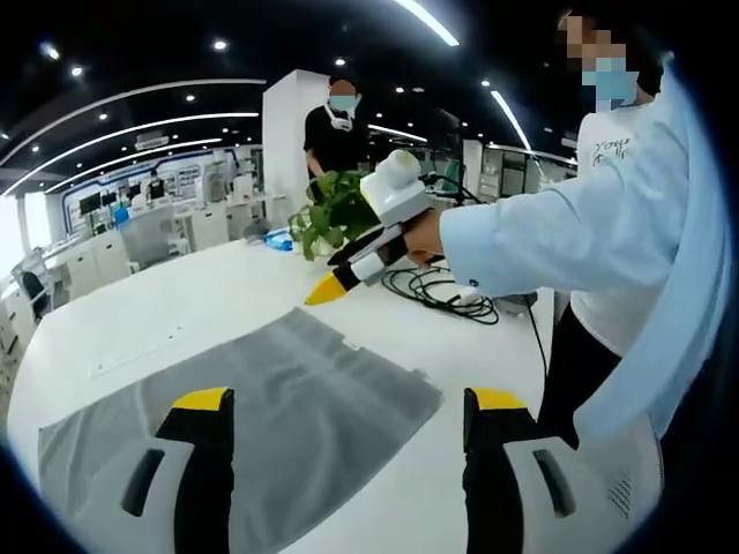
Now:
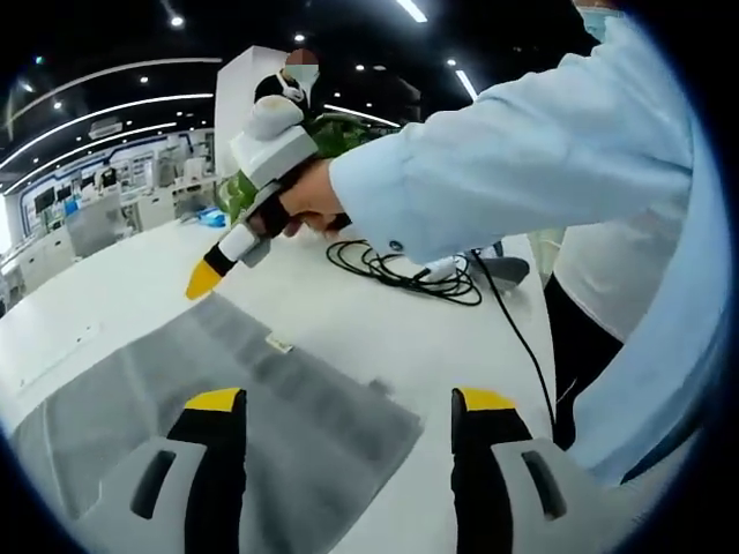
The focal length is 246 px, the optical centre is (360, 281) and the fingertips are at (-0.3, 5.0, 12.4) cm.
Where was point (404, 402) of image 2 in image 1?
[434, 383]
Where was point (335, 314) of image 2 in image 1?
[390, 326]
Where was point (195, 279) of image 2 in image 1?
[318, 292]
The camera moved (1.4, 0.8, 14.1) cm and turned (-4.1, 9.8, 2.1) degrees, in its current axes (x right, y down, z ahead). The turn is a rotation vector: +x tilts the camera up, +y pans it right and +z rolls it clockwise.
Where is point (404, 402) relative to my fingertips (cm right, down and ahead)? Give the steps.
In image 1: (434, 383)
Lens distortion: small
With the camera's turn undone = (434, 383) rotated by (4.1, -9.8, -2.1) degrees = (392, 358)
Shift in y = 358 − 402 = -44 px
Pixels from centre = 358 − 281 = 77 px
Depth = (focal length × move down − pixels from centre × move ahead) / shift = (246 × 0.8 − 77 × 14.1) / (-44) = (196.8 − 1085.7) / (-44) = -888.9 / (-44) = 20.2 cm
Right of the camera ≈ 4.0 cm
Down from the camera ≈ 11.0 cm
From the fingertips = (right, down, depth) − fingertips = (4.0, 11.0, 20.2) − (-0.3, 5.0, 12.4) = (4.3, 6.0, 7.8) cm
If I closed now, would that point be between the fingertips? no
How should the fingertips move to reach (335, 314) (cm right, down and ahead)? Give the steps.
In image 1: (390, 326)
Lens distortion: too large to triangulate
Depth ≈ 32.9 cm
Right of the camera = (x − centre x) × depth / focal length = (335 − 360) × 32.9 / 246 = -3.3 cm
Down from the camera = (y − centre y) × depth / focal length = (314 − 281) × 32.9 / 246 = 4.4 cm
From the fingertips = (right, down, depth) − fingertips = (-3.3, 4.4, 32.9) − (-0.3, 5.0, 12.4) = (-3.0, -0.6, 20.5) cm
If I closed now, would that point be between the fingertips? no
